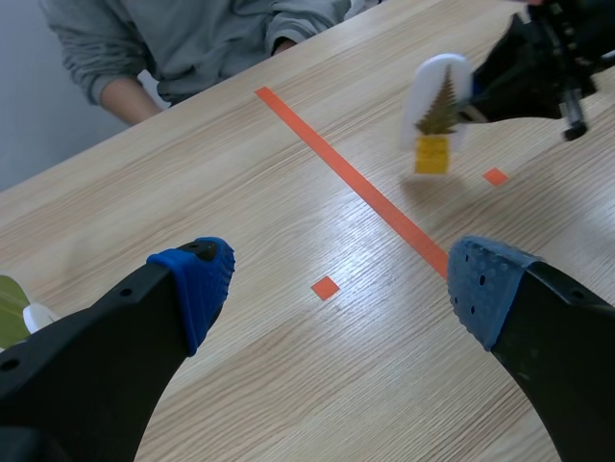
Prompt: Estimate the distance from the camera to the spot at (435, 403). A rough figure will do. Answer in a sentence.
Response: The spot at (435, 403) sits 29 centimeters from the camera.

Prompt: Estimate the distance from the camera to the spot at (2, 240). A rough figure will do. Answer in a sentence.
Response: The spot at (2, 240) sits 46 centimeters from the camera.

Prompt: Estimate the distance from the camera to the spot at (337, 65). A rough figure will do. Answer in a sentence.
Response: The spot at (337, 65) sits 55 centimeters from the camera.

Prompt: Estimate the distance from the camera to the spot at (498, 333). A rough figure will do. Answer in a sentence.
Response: The spot at (498, 333) sits 11 centimeters from the camera.

